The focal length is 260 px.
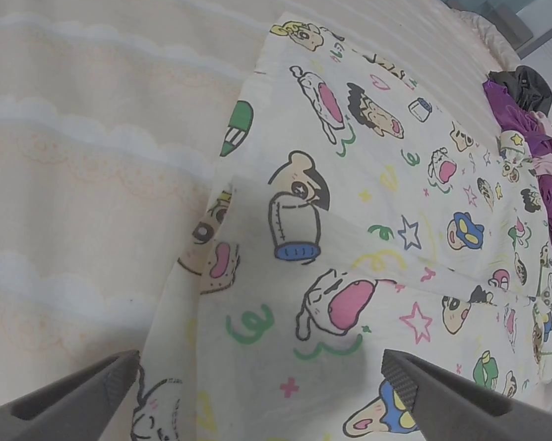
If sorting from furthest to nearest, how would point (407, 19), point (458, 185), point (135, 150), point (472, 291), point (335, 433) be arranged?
1. point (407, 19)
2. point (458, 185)
3. point (472, 291)
4. point (135, 150)
5. point (335, 433)

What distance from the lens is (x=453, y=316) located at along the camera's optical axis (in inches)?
5.75

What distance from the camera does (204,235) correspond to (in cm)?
10.3

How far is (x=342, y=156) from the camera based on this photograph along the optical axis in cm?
15.8

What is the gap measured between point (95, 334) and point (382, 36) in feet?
1.351

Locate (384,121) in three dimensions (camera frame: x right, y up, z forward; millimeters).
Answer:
(93, 85, 205)

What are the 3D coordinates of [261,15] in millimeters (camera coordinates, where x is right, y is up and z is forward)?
(-11, 184, 196)

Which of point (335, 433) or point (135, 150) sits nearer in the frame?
point (335, 433)

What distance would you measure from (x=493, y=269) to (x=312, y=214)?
218 mm

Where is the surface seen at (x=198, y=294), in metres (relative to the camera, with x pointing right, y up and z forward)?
(-0.031, -0.029, 0.096)

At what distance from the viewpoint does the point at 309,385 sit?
97mm

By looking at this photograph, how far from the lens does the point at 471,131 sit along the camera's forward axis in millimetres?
308

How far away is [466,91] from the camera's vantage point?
1.232ft

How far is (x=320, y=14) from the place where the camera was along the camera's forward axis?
24.0 centimetres

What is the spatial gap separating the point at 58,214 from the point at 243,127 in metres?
0.101

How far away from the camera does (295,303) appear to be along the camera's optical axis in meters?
0.108

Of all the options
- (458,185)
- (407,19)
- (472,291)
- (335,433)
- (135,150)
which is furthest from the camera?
(407,19)

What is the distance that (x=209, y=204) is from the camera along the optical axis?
0.377 ft

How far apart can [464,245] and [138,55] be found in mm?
286

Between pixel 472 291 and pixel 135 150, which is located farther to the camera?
pixel 472 291

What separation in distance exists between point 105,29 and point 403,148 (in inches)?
9.52

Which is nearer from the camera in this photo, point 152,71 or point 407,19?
point 152,71

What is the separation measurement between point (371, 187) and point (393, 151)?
0.174ft
